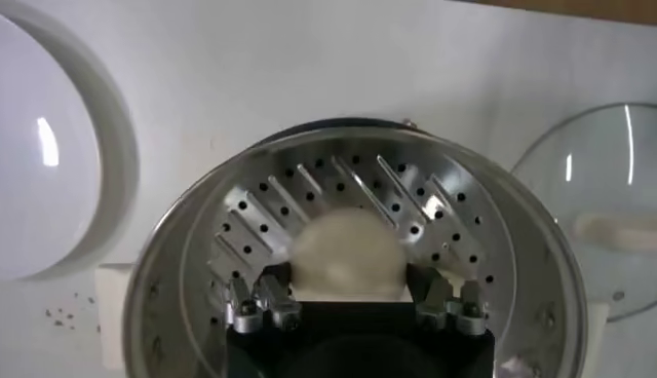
> How far away does pixel (580, 40) sit from the point where this was shot?
379 mm
> distance from camera to pixel (262, 216)?
270 mm
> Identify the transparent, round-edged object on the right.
It is a clear glass lid with a pale handle.
> Is it pixel (602, 109) or the baozi at (344, 253) that's farther from the camera?
pixel (602, 109)
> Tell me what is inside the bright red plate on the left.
The plate on the left is white rather than red, and nothing can be seen on the part in view.
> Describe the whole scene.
A black gripper holds a round, cream-coloured item that looks like a bun over a metal steamer with a perforated bottom. The steamer sits on a white surface, with part of a white plate to its left and a glass lid to its right. A few small dark specks are scattered on the surface at the lower left.
